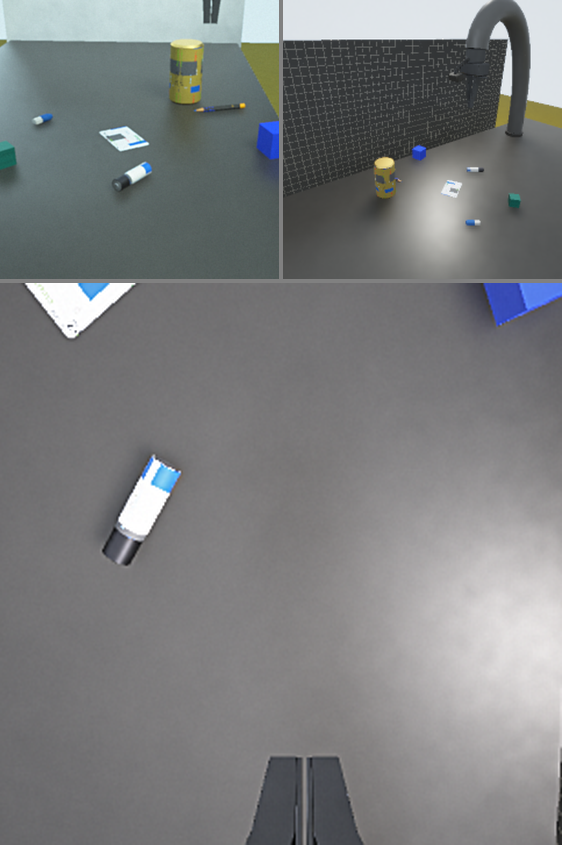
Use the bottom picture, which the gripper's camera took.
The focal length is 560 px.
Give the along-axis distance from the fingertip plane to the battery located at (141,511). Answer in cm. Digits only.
21.5
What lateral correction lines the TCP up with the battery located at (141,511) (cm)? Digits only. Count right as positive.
-9.4
